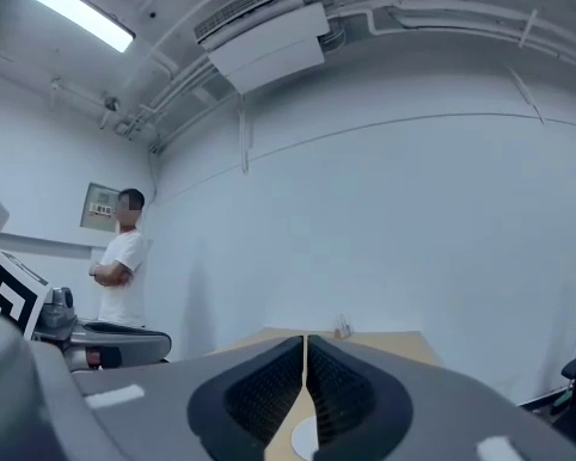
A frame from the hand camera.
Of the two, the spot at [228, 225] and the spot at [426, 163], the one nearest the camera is the spot at [426, 163].
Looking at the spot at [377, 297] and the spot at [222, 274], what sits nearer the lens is the spot at [377, 297].
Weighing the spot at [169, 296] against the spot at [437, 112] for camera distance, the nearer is the spot at [437, 112].
